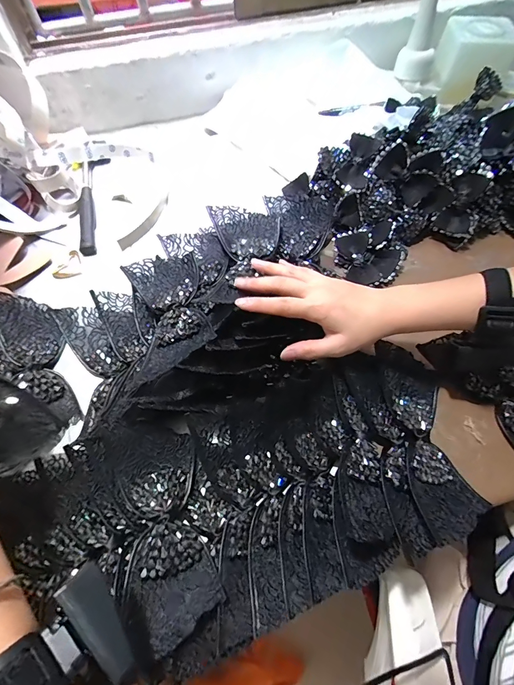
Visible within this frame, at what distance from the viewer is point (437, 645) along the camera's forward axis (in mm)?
347

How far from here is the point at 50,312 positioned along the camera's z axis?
1.468ft

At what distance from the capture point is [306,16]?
0.64 m

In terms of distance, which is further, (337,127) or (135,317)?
(337,127)

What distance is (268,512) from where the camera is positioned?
1.126 feet

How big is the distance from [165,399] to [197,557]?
0.502 ft

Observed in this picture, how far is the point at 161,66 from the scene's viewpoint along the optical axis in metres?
0.62

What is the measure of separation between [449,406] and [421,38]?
734mm

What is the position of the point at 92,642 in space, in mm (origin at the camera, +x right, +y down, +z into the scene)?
(-106, 192, 219)

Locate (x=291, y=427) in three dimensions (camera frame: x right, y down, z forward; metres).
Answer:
(0.038, 0.092, 0.370)

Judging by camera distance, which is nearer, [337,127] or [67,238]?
[67,238]

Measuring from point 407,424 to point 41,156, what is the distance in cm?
65.3

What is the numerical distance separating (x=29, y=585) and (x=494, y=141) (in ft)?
2.56

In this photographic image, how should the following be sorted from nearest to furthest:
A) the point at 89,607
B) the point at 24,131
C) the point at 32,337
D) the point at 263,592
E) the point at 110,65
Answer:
the point at 89,607, the point at 263,592, the point at 32,337, the point at 24,131, the point at 110,65

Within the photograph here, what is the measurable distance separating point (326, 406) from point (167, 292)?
0.778 ft

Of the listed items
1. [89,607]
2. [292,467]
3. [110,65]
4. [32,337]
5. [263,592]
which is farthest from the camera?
[110,65]

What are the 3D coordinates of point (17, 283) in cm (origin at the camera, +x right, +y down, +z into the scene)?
(-35.3, -8.6, 50.2)

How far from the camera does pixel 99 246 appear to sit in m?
0.55

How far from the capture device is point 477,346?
14.15 inches

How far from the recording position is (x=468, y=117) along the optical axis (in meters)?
0.51

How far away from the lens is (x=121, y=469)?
35.5 cm

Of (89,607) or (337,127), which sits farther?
(337,127)

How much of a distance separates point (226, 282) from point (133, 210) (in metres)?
0.29
